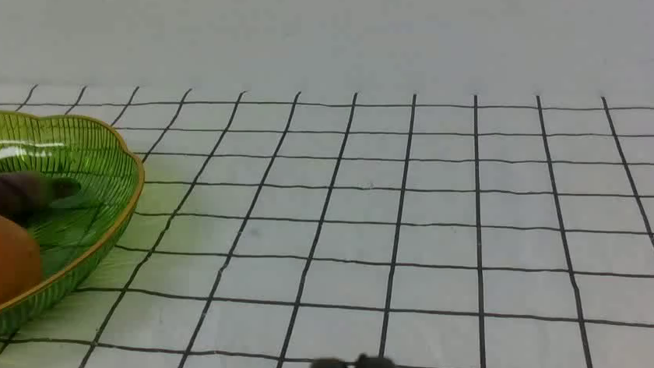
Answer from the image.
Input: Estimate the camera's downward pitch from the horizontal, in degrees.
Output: 32
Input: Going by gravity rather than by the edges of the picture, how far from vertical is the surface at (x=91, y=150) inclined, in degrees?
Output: 40
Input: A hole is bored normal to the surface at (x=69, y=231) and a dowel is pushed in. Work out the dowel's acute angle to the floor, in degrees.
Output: 88
